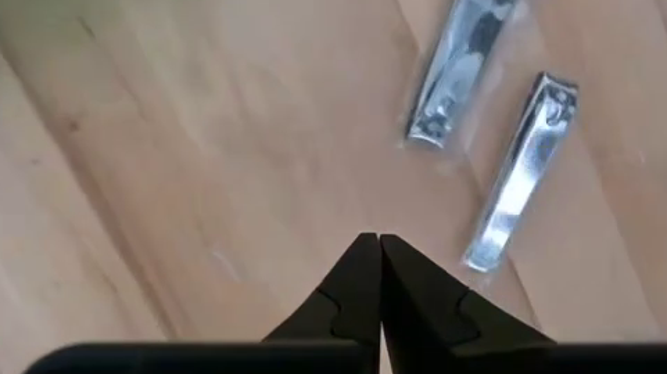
Q: The shiny metal nail clipper at x=549, y=112 — how wide is it in reality? Use cm. Answer in a sentence.
A: My estimate is 1.4 cm.
Q: Sanity check: how long is the shiny metal nail clipper at x=549, y=112 really? Use cm. Answer in a sentence.
A: It comes to about 7.9 cm.
